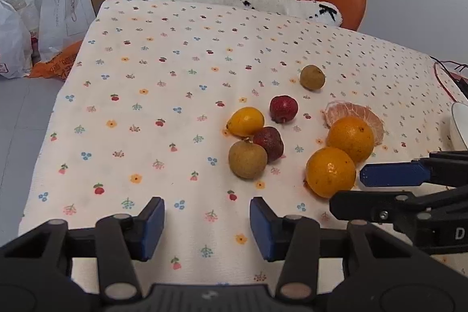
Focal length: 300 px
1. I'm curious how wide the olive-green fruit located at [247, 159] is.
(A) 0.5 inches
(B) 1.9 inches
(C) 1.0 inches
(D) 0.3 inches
(C) 1.0 inches
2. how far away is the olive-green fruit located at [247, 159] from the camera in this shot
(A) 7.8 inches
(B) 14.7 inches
(A) 7.8 inches
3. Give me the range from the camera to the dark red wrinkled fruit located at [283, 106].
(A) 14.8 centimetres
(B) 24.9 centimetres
(B) 24.9 centimetres
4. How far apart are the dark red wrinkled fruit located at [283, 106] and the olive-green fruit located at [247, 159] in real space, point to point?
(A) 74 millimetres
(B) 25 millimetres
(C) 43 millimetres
(A) 74 millimetres
